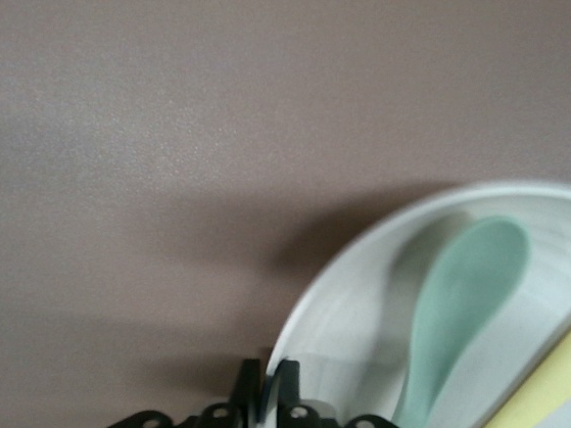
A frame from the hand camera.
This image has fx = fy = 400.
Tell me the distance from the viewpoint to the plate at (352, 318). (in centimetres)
16.8

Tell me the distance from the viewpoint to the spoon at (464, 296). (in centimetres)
16.5

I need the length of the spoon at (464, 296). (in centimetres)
8.1

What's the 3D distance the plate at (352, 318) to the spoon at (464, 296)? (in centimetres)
4.7

